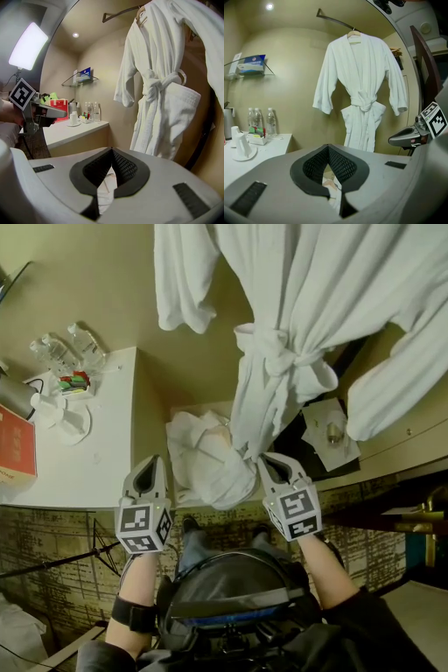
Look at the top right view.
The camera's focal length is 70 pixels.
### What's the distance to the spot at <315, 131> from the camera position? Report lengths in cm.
55.3 cm

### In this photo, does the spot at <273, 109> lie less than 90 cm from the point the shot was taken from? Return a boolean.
true

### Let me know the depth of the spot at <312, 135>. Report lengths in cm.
54.6 cm

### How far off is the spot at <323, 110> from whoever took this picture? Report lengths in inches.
16.6 in

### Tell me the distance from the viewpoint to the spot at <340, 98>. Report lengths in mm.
643 mm

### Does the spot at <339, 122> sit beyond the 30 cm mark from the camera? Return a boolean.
true

